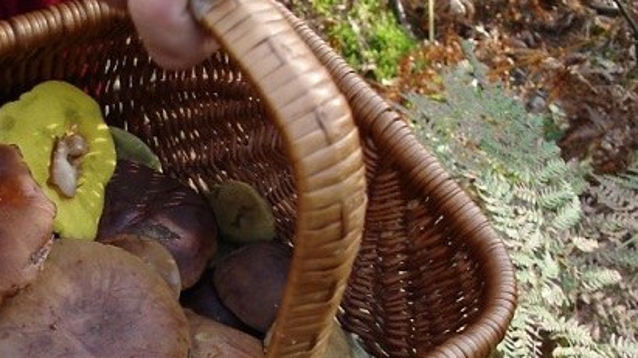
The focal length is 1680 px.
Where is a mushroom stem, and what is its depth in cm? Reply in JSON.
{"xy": [67, 163], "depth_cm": 89.9}
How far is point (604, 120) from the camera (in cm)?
130.5
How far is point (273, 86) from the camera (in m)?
0.671
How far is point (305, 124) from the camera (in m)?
0.667
